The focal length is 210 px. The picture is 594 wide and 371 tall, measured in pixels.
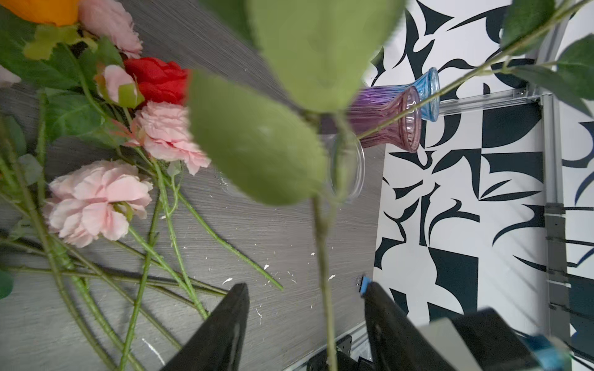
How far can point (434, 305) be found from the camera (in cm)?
67.4

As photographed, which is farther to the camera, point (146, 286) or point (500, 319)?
point (146, 286)

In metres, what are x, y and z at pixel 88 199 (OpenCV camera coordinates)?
(-0.185, 0.018, 0.178)

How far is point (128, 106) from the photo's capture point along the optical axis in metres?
0.18

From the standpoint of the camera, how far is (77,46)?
17.1 centimetres

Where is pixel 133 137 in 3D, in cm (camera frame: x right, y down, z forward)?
(-16.7, -3.6, 20.2)

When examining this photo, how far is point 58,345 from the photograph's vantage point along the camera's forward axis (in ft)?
0.64

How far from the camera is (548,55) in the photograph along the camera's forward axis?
1.583ft

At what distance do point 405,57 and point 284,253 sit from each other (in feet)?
1.97

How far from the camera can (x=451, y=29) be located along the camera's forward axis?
50.2cm

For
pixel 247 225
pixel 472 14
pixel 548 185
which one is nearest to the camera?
pixel 247 225

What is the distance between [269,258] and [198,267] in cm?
13.0

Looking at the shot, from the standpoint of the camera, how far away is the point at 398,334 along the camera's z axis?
64mm

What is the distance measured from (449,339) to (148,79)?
0.30 m

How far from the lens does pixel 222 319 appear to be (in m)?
0.07

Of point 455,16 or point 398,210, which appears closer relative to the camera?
point 455,16

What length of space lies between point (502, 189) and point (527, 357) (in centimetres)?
72.8
